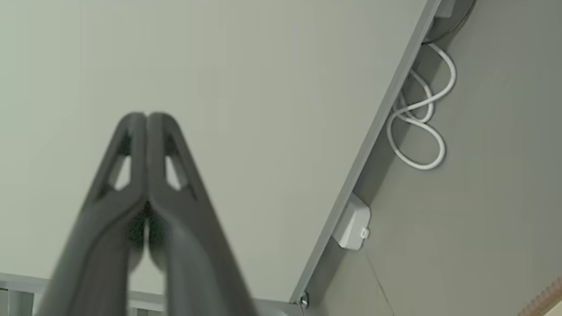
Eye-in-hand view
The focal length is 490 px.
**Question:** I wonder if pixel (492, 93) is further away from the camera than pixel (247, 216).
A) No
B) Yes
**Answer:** A)

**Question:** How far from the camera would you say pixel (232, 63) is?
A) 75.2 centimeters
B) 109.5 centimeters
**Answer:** A)

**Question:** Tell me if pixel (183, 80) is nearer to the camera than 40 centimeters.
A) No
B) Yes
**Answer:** A)

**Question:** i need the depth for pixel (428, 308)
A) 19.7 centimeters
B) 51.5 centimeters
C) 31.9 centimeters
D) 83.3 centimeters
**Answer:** D)

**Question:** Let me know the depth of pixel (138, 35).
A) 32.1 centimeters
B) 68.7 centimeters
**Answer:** B)

